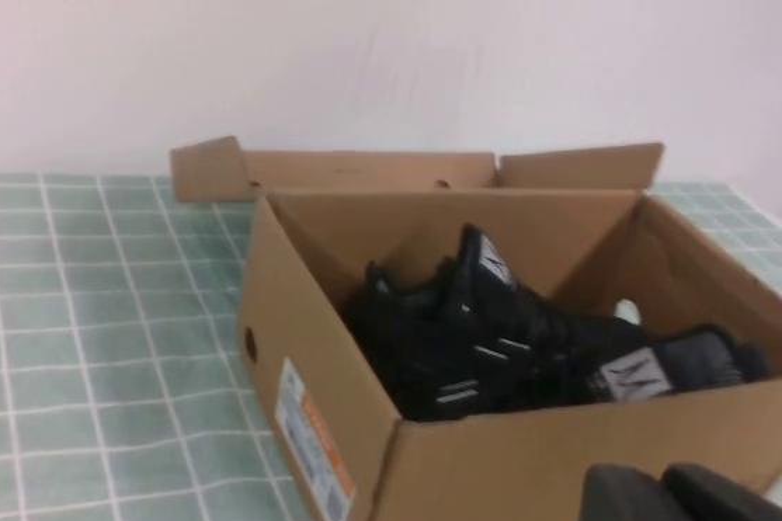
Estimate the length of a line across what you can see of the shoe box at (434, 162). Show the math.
Physical size ≈ 36.0 cm
Opposite edges: (171, 170), (660, 156)
Apparent size = √((660 - 171)² + (170 - 156)²) = 489 px
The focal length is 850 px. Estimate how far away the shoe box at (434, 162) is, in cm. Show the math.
Depth = focal length × physical size / apparent size = 850 × 36.0 / 489 = 62.6 cm
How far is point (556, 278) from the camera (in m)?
0.650
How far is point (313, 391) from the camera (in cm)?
45.2
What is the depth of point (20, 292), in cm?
59.1
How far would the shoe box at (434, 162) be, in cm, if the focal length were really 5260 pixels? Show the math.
Depth = focal length × physical size / apparent size = 5260 × 36.0 / 489 = 387.2 cm
